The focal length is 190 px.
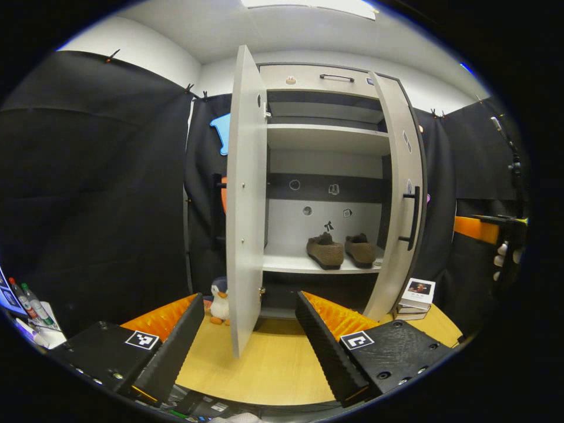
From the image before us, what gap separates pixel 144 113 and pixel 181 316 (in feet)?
3.126

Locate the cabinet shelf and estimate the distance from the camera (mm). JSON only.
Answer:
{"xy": [293, 264], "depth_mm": 522}

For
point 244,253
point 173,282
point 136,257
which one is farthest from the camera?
point 173,282

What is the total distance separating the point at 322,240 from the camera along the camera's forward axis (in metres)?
0.583

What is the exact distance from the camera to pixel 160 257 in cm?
78.9

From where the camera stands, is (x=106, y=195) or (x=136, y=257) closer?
(x=106, y=195)

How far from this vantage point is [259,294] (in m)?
0.458

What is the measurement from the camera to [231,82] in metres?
1.251

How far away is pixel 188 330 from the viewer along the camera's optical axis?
0.087 meters

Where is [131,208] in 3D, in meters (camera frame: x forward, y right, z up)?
(0.616, -0.637, 0.018)

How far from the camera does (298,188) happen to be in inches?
28.57

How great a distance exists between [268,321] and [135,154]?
95.7 cm

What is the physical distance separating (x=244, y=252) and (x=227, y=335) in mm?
451

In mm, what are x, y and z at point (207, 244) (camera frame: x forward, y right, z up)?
(1057, -450, -226)

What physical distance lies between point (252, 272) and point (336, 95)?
23.76 inches

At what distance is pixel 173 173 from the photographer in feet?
2.802

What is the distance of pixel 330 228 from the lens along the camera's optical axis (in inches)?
29.04

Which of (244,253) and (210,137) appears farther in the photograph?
(210,137)
